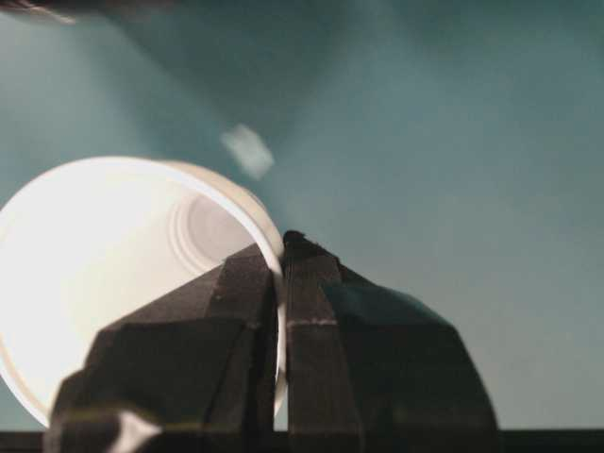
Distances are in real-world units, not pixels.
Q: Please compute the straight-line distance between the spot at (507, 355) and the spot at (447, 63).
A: 5.0 in
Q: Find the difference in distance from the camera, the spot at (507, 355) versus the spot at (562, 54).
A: 1.7 in
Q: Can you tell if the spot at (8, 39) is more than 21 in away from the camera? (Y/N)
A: N
